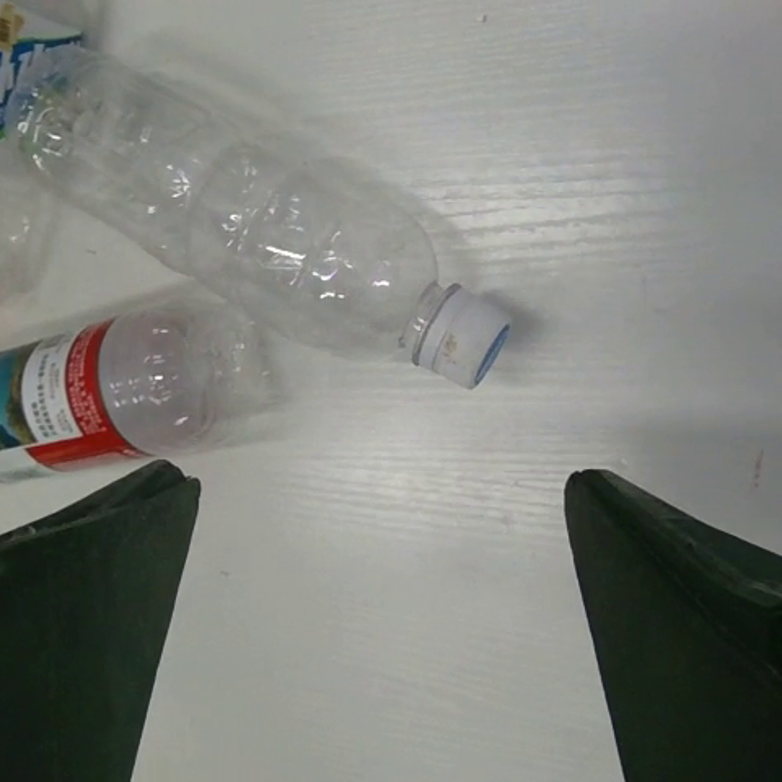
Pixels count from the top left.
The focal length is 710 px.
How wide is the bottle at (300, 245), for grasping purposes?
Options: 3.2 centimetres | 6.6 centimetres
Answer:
6.6 centimetres
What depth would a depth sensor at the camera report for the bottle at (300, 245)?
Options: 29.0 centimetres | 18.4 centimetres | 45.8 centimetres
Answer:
29.0 centimetres
